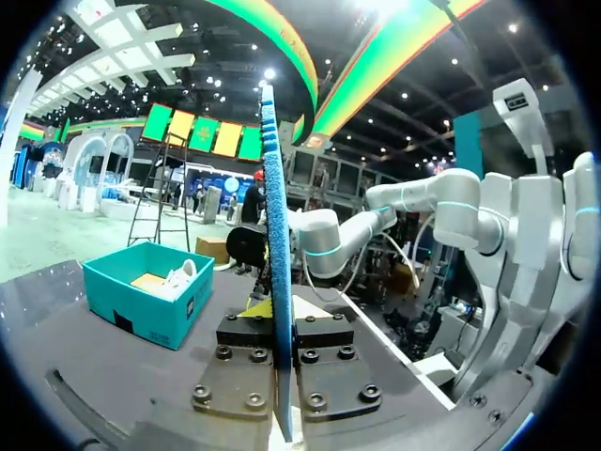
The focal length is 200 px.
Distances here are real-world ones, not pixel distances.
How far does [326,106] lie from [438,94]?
3121 millimetres

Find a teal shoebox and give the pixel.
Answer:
(143, 298)

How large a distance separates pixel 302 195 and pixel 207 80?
5.204 meters

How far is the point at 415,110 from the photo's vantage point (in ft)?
13.353

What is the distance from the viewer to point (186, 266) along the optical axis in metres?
0.574

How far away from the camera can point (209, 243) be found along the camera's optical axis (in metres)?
2.966

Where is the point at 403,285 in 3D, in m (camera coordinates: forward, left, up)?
(2.978, -1.895, -1.046)

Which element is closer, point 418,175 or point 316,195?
point 316,195

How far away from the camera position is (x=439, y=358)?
659 millimetres

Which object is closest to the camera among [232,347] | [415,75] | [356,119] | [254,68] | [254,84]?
[232,347]

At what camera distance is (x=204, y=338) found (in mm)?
411

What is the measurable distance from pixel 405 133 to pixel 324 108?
2.842 m

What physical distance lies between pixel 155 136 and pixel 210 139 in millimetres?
2061

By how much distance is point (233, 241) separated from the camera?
0.342 meters

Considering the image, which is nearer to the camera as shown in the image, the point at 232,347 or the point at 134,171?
the point at 232,347

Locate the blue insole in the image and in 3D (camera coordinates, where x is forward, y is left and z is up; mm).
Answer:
(272, 207), at (73, 8, 7)

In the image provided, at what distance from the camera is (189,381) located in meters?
0.256

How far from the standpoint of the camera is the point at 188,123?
18.495 feet

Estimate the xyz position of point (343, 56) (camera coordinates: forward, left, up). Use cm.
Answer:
(334.0, -115.5, 397.6)
